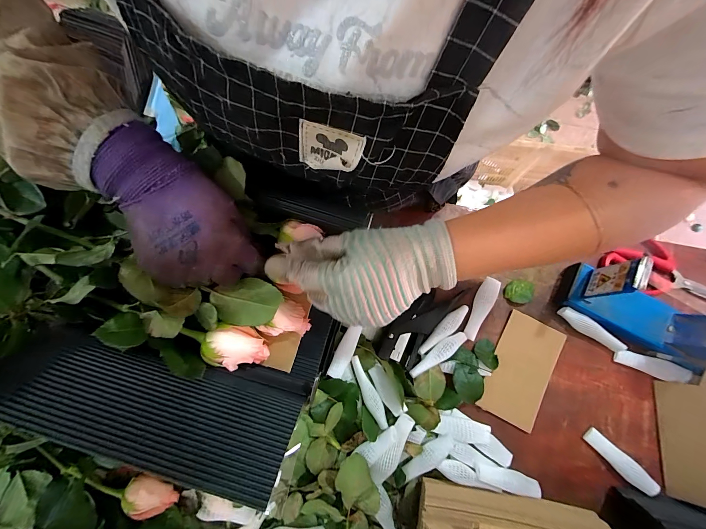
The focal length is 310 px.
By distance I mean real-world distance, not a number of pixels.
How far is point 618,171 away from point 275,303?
10.96 inches

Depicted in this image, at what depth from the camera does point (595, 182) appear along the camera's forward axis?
0.230 m

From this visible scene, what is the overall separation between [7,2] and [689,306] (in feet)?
2.406

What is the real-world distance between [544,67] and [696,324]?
0.463m

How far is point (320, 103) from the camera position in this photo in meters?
0.174

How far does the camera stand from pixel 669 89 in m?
0.173

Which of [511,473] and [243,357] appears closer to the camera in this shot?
[243,357]

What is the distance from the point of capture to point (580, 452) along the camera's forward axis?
1.309 ft

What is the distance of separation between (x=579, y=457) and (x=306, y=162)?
1.587 ft

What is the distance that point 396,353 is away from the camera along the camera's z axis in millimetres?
401

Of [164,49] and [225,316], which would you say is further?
[225,316]

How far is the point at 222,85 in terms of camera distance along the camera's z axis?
180 mm

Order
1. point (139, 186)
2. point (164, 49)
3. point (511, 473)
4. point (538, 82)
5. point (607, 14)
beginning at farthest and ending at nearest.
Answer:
1. point (511, 473)
2. point (139, 186)
3. point (164, 49)
4. point (538, 82)
5. point (607, 14)

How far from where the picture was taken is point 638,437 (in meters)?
0.403

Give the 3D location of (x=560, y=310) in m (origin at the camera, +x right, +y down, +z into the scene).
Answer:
(0.286, 0.064, 0.430)

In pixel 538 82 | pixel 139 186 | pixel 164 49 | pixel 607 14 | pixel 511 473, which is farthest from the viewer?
pixel 511 473

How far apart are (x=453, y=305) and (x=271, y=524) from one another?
1.148 ft

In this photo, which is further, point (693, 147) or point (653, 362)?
point (653, 362)

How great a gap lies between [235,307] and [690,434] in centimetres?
64.8

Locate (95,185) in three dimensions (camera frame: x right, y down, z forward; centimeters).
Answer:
(-18.8, -5.8, 22.8)

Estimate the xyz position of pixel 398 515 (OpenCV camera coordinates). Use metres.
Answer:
(0.052, 0.289, 0.359)

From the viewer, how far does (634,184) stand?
21.9 cm

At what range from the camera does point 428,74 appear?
166 millimetres
